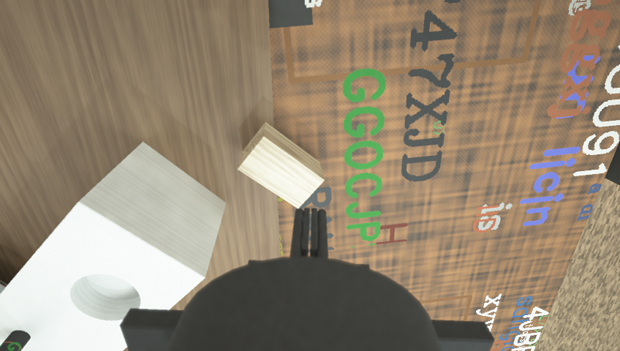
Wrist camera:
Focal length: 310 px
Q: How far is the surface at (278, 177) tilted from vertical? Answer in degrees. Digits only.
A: 90
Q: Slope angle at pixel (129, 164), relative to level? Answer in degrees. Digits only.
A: 90
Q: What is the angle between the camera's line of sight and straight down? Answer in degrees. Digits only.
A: 27
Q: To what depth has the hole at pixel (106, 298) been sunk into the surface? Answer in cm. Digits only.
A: 1.4
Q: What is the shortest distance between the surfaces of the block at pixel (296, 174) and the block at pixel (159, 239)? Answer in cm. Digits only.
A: 3.8
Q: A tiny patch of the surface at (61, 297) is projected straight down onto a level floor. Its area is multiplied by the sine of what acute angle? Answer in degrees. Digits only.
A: 90
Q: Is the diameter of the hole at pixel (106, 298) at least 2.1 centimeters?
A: yes
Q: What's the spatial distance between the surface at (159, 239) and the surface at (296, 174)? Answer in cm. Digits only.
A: 8.0
